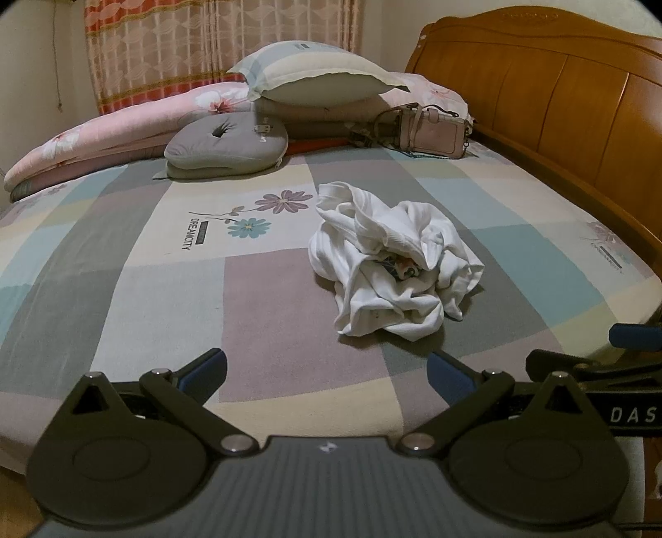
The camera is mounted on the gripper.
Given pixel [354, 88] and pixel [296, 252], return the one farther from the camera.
pixel [354, 88]
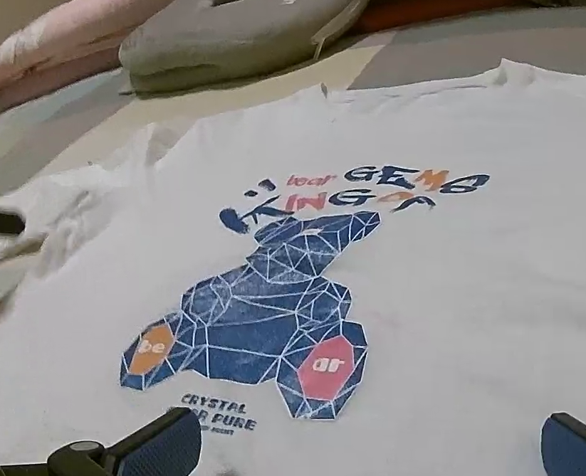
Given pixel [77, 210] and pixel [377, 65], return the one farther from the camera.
pixel [377, 65]
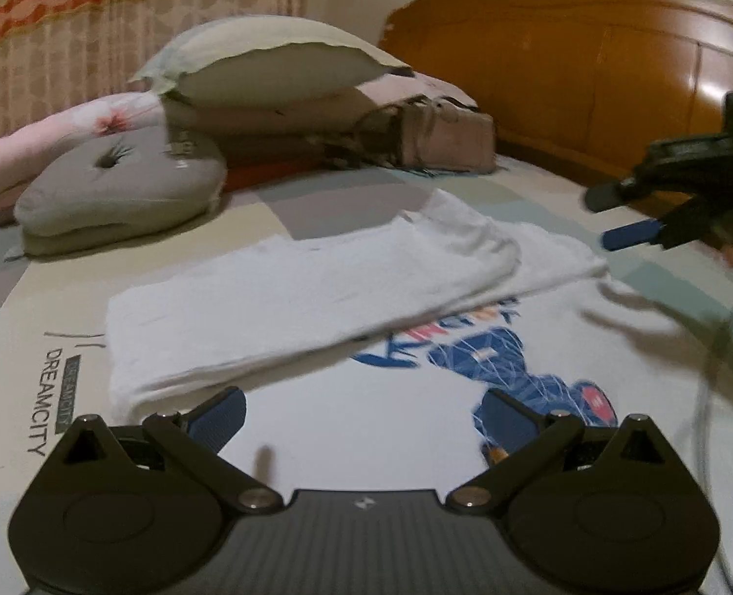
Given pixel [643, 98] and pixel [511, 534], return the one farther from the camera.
pixel [643, 98]
